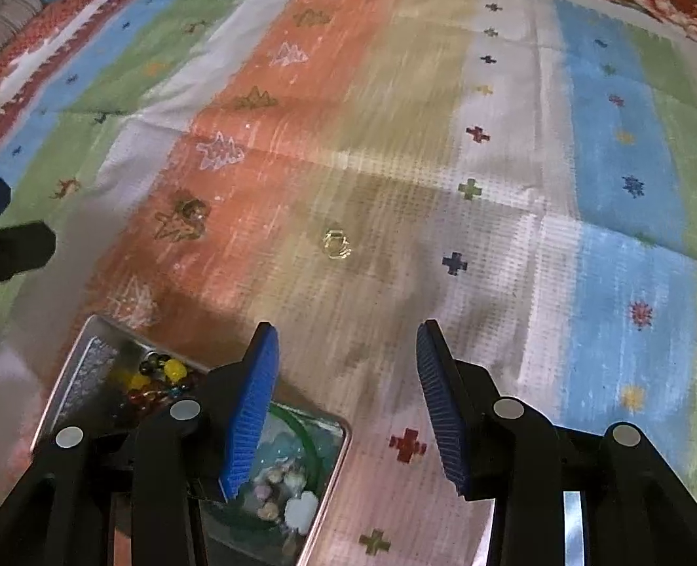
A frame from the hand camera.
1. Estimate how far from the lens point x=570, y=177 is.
27.0 cm
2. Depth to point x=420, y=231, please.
26.0 cm
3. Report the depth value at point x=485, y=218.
25.9 cm
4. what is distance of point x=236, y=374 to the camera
9.7 cm
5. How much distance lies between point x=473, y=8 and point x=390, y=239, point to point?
32.9 cm
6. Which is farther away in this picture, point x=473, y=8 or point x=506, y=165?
point x=473, y=8
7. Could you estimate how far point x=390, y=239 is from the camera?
25.9 cm
